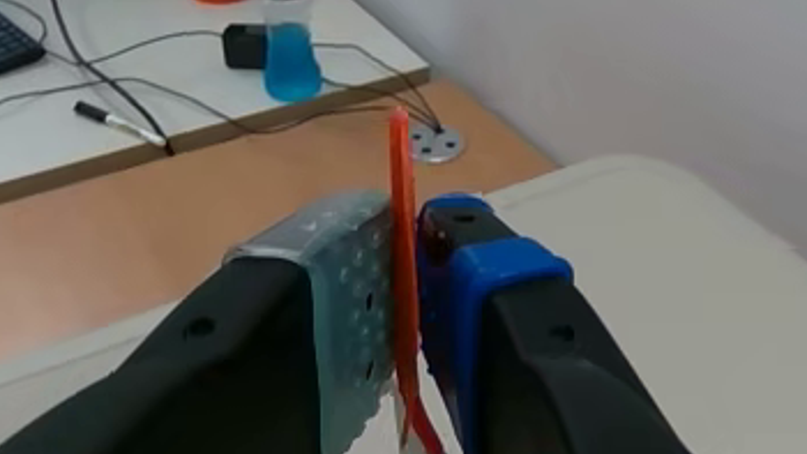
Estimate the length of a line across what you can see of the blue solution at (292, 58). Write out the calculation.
Actual size ≈ 8.9 cm
Endpoints: (292, 24), (292, 100)
Apparent size = 100 - 24 = 76 px
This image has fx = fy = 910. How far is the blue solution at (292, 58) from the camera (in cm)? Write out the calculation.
Distance from the camera = focal length · actual size / apparent size = 910 · 8.9 / 76 = 106.6 cm
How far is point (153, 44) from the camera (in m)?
1.146
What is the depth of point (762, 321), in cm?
54.6
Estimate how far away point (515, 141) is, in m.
1.045
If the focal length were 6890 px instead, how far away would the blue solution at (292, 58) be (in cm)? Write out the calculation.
Distance from the camera = focal length · actual size / apparent size = 6890 · 8.9 / 76 = 806.9 cm
